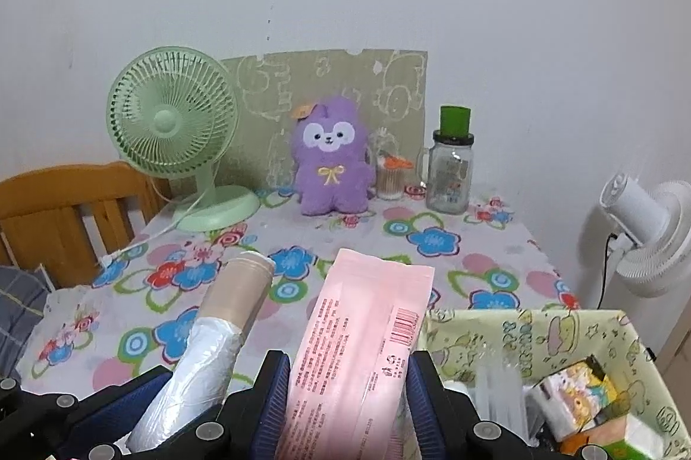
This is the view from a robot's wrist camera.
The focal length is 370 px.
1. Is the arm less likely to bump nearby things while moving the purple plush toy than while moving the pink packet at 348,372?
No.
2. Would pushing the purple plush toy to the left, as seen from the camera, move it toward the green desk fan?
Yes.
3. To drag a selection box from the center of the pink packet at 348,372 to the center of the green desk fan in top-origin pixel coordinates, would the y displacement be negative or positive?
Negative.
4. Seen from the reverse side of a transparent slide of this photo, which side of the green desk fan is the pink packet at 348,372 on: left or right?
Left.
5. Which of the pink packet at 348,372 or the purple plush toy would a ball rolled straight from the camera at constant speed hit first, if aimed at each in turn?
The pink packet.
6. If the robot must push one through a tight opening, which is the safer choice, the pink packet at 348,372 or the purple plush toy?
The pink packet.
